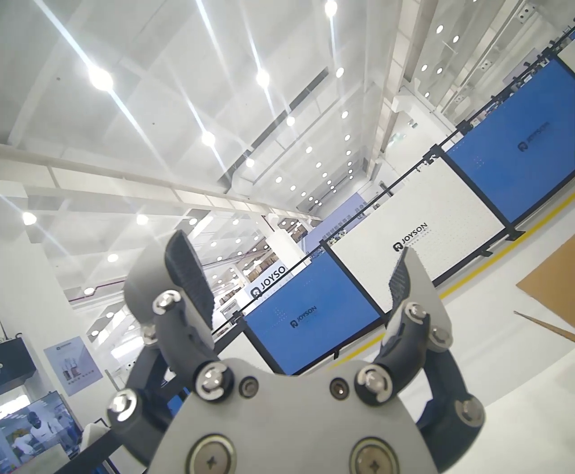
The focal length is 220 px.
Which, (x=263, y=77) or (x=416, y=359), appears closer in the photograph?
(x=416, y=359)

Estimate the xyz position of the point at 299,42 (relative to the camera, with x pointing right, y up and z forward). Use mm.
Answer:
(198, 6476, 6845)

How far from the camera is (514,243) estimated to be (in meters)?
1.896

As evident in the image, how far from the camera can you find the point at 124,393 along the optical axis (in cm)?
15.1

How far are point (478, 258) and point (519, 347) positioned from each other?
1.368 m

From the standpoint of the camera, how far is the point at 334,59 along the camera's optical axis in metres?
8.043

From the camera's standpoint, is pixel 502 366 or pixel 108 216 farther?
pixel 108 216

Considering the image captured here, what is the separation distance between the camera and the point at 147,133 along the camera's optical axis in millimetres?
6509

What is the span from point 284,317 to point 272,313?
0.511ft

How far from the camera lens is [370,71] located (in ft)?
30.592

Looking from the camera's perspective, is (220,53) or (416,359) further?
(220,53)

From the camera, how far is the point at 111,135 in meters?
5.907

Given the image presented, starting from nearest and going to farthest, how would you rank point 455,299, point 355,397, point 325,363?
point 355,397, point 455,299, point 325,363

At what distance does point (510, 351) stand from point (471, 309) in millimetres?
563

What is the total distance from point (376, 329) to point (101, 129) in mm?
8110

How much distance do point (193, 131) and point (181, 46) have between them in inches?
100.50

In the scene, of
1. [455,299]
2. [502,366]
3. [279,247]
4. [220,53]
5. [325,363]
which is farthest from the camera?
[279,247]

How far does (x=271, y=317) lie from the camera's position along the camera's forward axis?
269.9 cm

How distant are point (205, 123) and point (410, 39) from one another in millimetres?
8073

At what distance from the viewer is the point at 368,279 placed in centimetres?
238.0

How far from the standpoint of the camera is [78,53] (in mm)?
4098

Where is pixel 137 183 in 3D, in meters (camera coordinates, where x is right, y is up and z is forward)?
(-5.254, 1.805, 7.034)

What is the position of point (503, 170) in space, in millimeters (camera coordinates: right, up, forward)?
(2024, 641, 1933)
